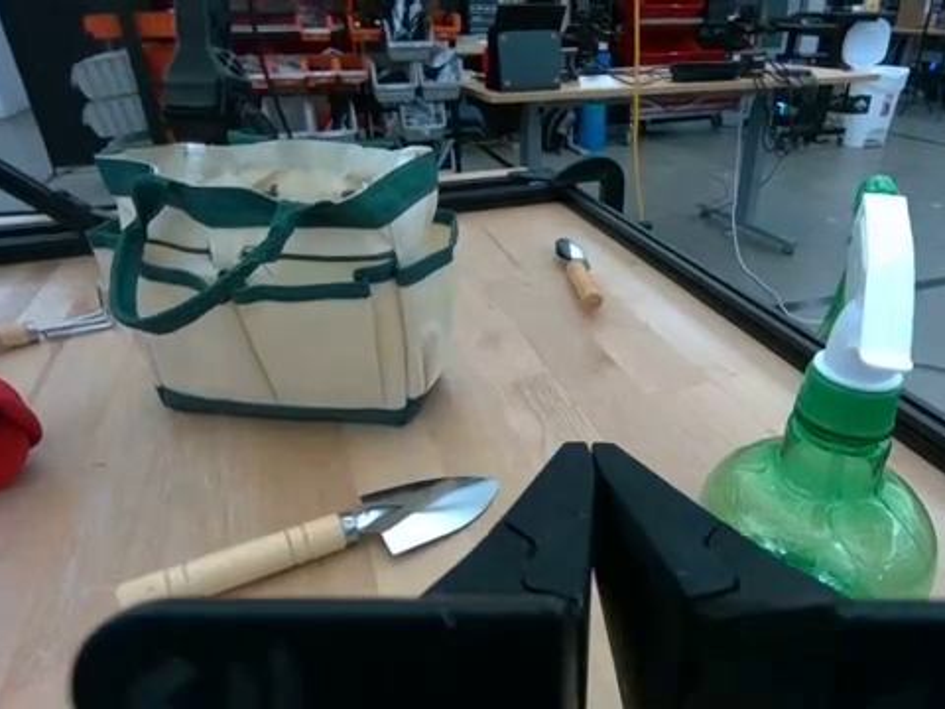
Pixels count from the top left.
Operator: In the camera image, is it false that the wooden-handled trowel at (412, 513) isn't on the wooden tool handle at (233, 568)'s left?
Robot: no
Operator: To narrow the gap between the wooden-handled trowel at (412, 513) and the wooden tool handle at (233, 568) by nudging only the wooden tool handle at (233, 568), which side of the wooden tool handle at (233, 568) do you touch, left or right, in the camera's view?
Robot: left
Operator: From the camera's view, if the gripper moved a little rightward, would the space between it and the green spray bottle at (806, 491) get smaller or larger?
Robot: smaller
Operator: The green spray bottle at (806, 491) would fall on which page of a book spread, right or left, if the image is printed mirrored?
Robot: left
